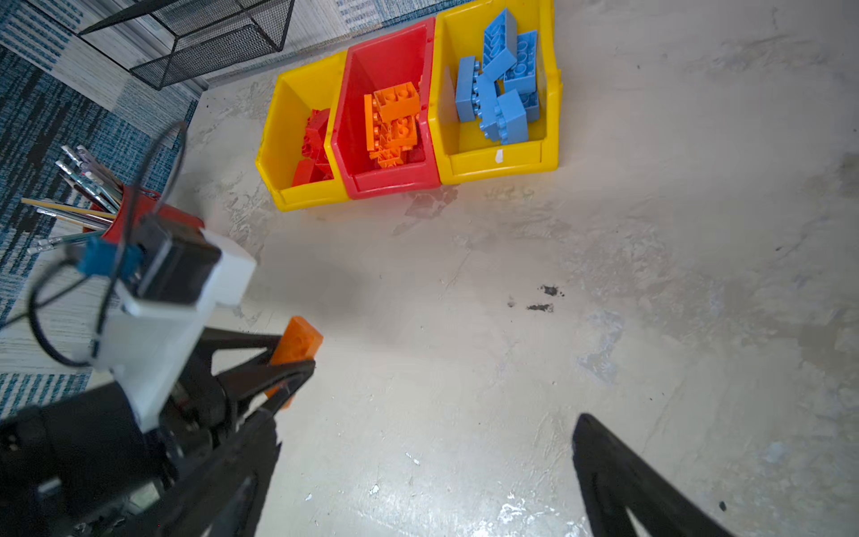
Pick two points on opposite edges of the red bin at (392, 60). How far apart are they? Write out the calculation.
Physical span ≈ 18.4 cm
Edges: (381, 37), (387, 194)
Span in pixels = √((387 − 381)² + (194 − 37)²) = 157 px
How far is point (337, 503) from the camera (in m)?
0.309
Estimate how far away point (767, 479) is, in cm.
20.9
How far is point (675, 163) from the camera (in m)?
0.288
